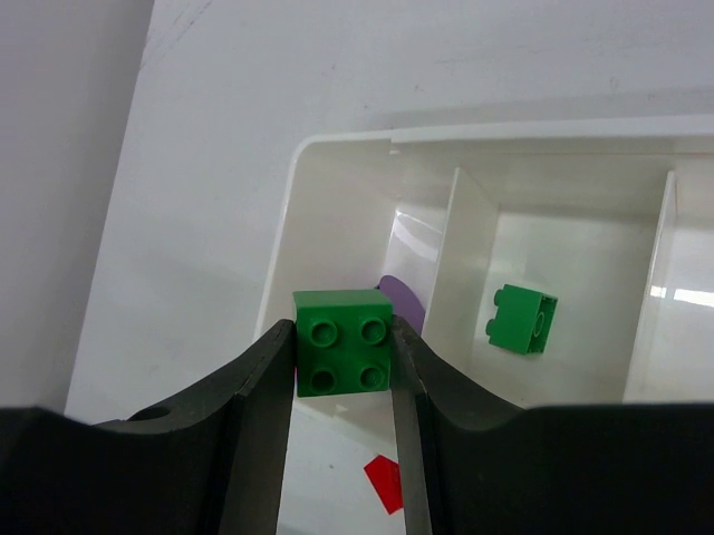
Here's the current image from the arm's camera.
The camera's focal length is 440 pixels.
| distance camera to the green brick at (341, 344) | 138 millimeters |
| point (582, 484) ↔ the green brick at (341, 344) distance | 110 millimeters |
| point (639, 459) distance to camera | 31 millimeters |
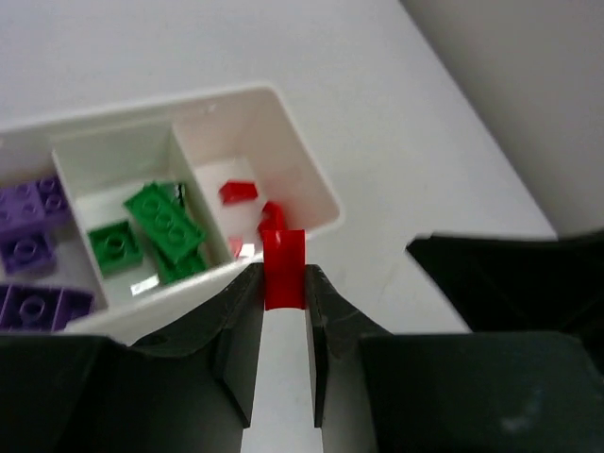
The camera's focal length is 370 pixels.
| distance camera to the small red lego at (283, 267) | 149 millimeters |
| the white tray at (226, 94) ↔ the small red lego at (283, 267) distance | 198 millimeters |
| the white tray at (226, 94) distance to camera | 294 millimeters |
